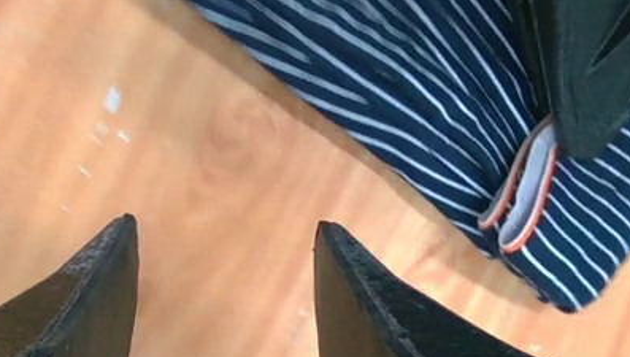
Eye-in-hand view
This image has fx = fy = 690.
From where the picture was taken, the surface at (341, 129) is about 24.5cm away.
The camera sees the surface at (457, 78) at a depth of 23.9cm.
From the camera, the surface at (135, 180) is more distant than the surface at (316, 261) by 7.7cm.
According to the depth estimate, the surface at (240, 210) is 24.1cm from the camera.
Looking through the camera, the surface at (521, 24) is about 22.6cm away.
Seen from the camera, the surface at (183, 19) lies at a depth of 23.8cm.
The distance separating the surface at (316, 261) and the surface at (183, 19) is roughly 11.9cm.
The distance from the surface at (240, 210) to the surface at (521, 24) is 11.1cm.
